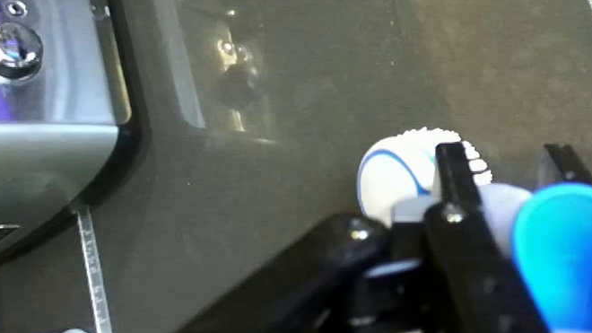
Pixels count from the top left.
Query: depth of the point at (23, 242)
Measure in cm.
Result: 54.0 cm.
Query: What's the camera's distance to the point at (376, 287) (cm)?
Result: 11.8 cm.
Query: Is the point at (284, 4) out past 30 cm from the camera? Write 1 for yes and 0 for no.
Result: 1
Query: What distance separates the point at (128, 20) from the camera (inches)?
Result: 20.4 in.
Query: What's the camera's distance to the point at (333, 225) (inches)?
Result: 4.8 in.
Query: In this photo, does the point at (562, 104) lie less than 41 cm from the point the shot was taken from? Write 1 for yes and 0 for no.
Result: 1
